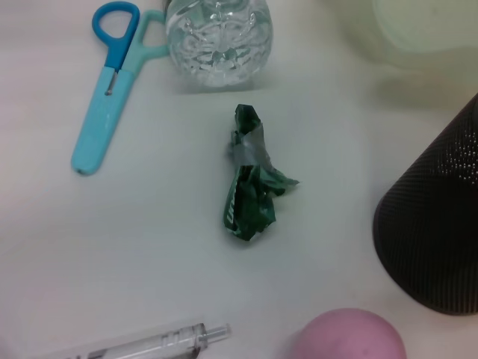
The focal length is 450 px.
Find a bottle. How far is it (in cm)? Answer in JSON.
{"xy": [219, 39], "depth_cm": 24.1}
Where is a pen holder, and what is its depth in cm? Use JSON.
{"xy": [426, 224], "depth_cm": 19.9}
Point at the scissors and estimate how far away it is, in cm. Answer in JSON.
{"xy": [127, 56], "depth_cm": 27.4}
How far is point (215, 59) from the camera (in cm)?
25.2
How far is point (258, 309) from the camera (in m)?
0.22
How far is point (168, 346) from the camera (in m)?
0.20
